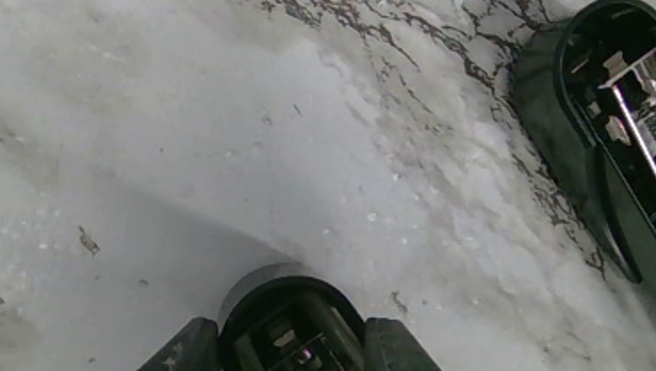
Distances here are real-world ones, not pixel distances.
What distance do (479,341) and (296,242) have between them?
0.169 feet

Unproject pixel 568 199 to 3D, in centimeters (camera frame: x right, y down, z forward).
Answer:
(5.6, 0.4, 18.0)

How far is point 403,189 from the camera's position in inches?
6.75

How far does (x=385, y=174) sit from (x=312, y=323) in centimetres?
3.8

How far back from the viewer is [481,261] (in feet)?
0.585

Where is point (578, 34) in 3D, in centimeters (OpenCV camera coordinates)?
(4.8, -2.9, 14.8)

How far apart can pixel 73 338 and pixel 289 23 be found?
80 mm

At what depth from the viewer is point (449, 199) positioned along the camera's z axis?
0.174 metres

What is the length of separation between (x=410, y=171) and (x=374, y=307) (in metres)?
0.032

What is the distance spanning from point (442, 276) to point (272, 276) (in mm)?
40

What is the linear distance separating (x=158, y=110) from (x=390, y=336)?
0.221ft

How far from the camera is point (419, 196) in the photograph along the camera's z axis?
0.173 metres

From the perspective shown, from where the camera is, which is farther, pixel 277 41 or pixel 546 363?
pixel 546 363

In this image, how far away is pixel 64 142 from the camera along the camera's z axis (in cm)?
15.5

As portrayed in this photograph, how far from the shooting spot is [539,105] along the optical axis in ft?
0.545

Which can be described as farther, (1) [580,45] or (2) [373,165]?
(2) [373,165]

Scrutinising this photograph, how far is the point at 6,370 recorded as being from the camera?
0.525 ft

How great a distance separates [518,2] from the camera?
0.557ft

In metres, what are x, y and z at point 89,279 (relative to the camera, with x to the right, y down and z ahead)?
(-0.050, 0.020, 0.160)

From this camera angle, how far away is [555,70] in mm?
147

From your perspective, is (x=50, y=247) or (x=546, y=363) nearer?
(x=50, y=247)
